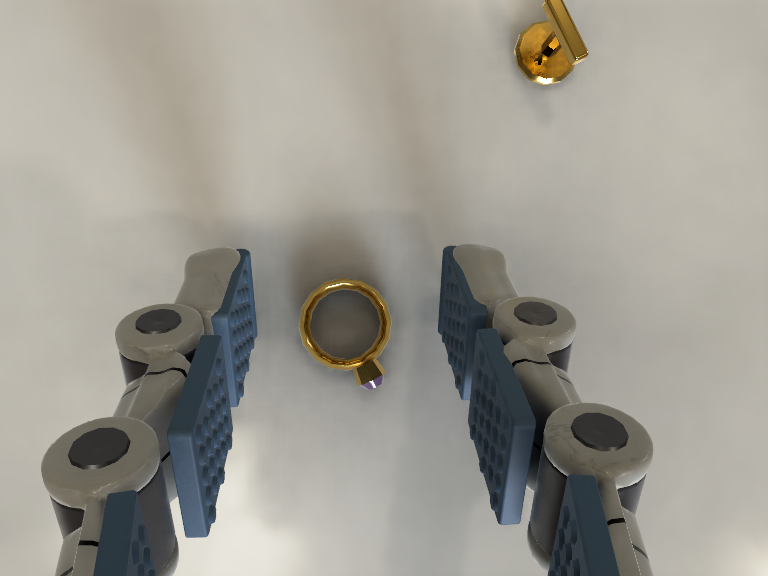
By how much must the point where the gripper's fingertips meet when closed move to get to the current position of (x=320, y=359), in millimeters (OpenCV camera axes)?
(-8, 8, 21)

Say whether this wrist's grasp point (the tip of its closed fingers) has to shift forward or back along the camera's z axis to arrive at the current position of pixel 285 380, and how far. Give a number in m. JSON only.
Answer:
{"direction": "forward", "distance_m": 0.026}

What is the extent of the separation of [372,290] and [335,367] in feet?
0.066

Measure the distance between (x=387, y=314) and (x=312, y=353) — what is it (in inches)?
0.79

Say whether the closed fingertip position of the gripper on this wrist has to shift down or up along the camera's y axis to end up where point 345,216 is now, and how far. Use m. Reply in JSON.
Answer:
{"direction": "up", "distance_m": 0.027}

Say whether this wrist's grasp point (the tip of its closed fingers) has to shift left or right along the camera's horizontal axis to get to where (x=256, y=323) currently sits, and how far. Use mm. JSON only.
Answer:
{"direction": "left", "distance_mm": 22}

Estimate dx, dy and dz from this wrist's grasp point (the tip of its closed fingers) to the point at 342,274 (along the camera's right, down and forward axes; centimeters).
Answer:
(-0.3, -1.3, 2.8)

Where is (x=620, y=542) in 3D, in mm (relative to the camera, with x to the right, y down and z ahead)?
(28, 30, 81)

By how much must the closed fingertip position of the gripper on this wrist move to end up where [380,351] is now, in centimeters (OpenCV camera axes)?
(0.6, 0.6, 2.2)

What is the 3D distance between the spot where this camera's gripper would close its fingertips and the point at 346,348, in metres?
0.028

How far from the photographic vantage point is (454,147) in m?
0.170

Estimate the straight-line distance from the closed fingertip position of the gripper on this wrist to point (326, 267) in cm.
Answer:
3.2

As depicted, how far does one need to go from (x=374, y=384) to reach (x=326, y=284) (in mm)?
26

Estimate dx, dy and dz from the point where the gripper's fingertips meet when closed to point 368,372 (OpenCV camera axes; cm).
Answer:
(0.3, 1.1, 2.0)

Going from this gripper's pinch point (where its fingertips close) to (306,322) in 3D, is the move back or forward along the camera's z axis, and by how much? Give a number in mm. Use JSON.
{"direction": "forward", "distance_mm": 21}

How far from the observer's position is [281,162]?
0.547 feet

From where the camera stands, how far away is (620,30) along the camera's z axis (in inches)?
6.81

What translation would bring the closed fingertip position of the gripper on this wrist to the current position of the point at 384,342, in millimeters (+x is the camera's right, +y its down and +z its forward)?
(7, 4, 22)

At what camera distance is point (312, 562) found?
0.165 m

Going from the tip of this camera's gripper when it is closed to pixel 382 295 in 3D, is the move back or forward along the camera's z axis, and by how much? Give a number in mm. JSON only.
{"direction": "forward", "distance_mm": 28}
